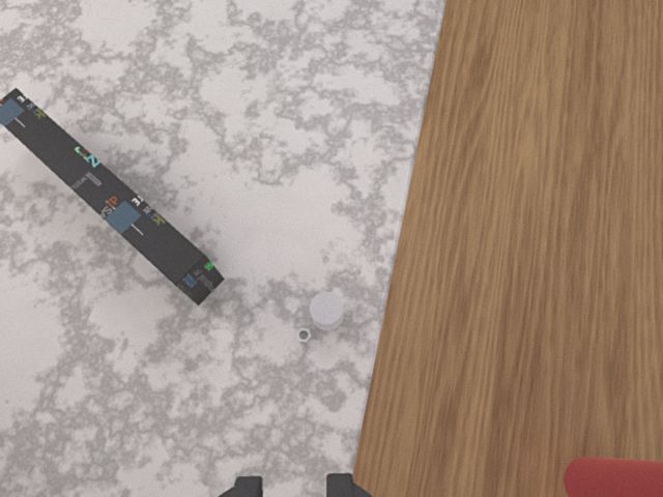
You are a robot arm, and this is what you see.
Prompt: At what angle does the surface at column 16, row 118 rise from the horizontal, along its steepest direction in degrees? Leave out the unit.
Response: 0

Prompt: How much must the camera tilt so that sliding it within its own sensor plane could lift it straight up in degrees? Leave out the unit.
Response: 69

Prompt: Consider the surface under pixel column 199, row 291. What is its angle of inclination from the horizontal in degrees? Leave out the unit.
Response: 90

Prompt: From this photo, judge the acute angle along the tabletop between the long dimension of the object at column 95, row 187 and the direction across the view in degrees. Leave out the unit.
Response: 41

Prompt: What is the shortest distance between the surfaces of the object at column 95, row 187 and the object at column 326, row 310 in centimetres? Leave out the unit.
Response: 7

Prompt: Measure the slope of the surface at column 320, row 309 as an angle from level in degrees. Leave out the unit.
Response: 0

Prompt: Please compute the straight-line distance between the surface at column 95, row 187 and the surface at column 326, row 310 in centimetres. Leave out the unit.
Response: 18

